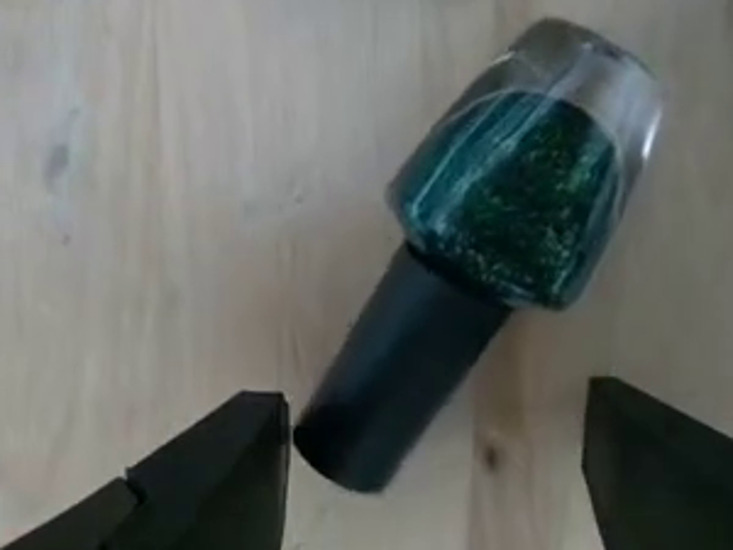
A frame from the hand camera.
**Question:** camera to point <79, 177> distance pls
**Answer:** approximately 11.5 centimetres

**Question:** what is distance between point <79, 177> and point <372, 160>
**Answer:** approximately 4.3 centimetres

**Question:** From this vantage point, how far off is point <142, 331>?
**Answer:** approximately 11.8 centimetres

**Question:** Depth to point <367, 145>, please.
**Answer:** approximately 10.6 centimetres

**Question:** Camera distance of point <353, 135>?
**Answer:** approximately 10.6 centimetres

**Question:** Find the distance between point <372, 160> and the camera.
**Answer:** approximately 10.7 centimetres

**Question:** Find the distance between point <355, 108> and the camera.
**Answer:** approximately 10.5 centimetres

